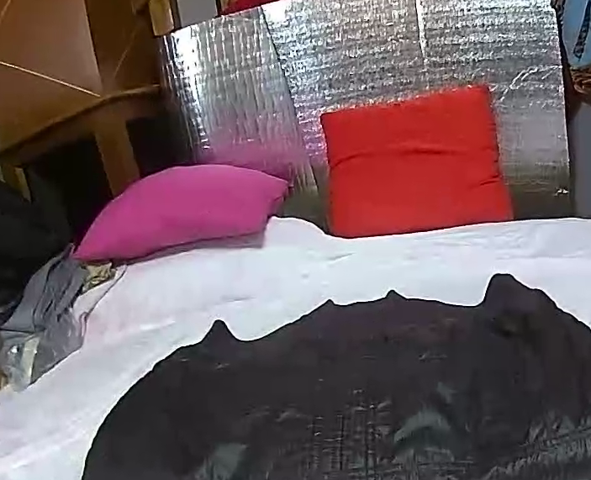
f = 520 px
Which of these is closer to the viewer: the spot at (300, 351) or the spot at (366, 316)?
A. the spot at (300, 351) B. the spot at (366, 316)
A

Please identify which of the spot at (254, 110) and the spot at (347, 329) is nearest the camera.
A. the spot at (254, 110) B. the spot at (347, 329)
B

Camera distance of the spot at (411, 275)?
A. 1.350 m B. 0.794 m
B

Which one's further back, the spot at (98, 387) or the spot at (380, 211)?
A. the spot at (380, 211) B. the spot at (98, 387)
A

